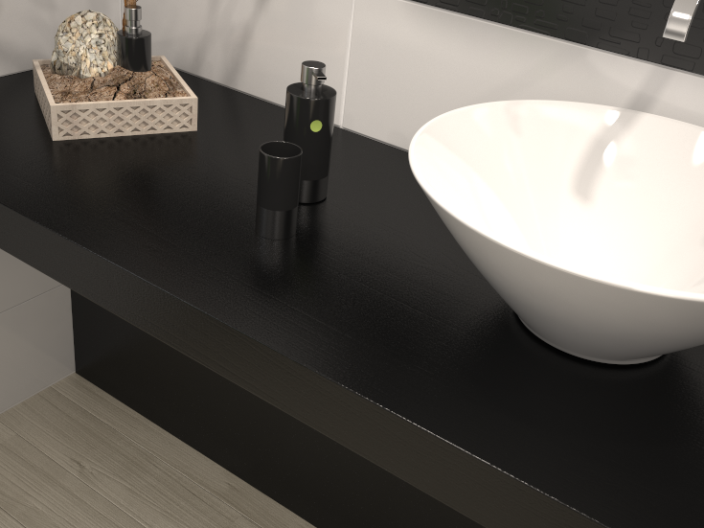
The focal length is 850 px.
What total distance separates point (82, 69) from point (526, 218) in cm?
88

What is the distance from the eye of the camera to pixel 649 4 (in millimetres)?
1262

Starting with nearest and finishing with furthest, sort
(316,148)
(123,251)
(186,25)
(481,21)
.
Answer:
(123,251), (316,148), (481,21), (186,25)

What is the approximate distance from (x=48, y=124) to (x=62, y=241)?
1.36 ft

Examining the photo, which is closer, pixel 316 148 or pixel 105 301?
pixel 105 301

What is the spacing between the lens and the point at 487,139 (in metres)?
1.23

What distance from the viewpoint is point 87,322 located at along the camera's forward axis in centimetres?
215

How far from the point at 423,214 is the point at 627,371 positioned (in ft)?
1.47

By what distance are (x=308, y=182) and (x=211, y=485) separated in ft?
3.04

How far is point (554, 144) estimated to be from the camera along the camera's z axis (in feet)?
4.17

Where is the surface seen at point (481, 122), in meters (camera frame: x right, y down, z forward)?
(0.19, -0.21, 1.23)

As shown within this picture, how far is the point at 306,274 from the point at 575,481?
0.47m

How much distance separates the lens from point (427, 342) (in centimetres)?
108

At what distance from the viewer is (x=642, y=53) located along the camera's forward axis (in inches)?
51.0

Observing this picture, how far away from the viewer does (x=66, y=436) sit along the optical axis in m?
2.07

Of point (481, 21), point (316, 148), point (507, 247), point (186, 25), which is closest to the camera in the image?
point (507, 247)

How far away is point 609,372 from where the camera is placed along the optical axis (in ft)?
3.49

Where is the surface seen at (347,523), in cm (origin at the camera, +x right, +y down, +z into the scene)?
(-1, 55, 184)

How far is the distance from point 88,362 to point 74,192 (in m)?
0.99

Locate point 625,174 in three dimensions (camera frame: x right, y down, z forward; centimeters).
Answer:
(41, -13, 126)

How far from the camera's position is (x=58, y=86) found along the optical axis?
1.56m

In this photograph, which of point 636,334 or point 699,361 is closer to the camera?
point 636,334

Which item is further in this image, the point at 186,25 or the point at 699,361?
the point at 186,25
